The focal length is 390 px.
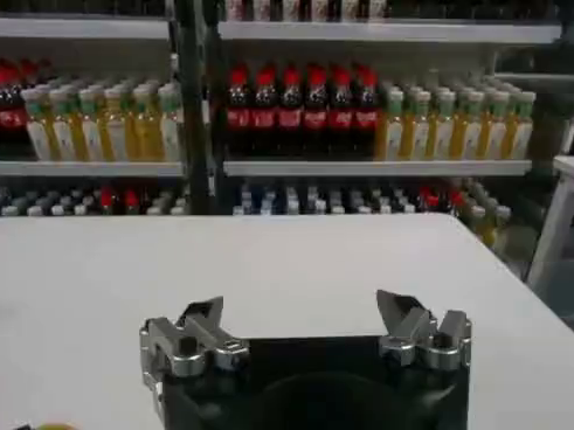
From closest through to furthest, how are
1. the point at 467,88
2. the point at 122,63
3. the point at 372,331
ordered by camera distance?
the point at 372,331, the point at 467,88, the point at 122,63

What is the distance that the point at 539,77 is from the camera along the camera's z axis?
1092mm

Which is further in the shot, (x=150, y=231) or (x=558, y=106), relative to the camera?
(x=558, y=106)

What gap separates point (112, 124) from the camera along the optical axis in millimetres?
1076

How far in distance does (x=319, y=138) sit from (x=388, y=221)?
0.547m

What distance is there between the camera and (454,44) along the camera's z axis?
131.4 centimetres

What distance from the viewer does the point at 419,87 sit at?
1136 mm

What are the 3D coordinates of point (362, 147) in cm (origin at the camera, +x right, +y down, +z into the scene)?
(22.2, -19.5, 112.8)

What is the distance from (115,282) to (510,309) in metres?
0.452

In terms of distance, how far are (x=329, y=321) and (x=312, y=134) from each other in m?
0.780

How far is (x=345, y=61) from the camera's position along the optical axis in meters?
1.296

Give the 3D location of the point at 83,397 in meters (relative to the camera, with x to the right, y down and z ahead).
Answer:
(-0.164, 0.148, 0.310)

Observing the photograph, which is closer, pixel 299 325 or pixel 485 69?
pixel 299 325

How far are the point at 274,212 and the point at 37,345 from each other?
0.877 m

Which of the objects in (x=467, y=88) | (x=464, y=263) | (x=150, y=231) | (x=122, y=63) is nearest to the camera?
(x=464, y=263)

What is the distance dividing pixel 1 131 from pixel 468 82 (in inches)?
53.84

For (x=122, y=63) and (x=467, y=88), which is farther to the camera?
(x=122, y=63)

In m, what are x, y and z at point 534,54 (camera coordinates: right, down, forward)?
(0.724, -0.468, 1.116)

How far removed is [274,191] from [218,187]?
11.06 inches

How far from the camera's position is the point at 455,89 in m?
1.130

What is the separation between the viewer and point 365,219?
0.624 metres

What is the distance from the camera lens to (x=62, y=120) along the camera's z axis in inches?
42.18

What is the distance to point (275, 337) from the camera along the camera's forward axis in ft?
1.242
